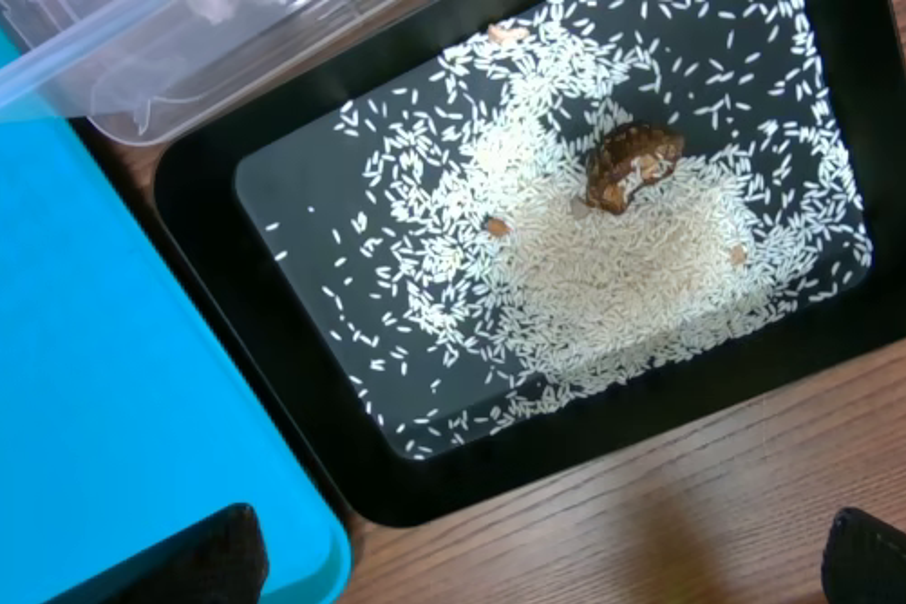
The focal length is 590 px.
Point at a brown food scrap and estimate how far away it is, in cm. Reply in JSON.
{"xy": [641, 147], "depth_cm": 23.0}
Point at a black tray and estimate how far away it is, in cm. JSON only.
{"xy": [404, 490], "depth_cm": 28.8}
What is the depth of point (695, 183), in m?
0.25
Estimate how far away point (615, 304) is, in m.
0.27
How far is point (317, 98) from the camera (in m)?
0.24
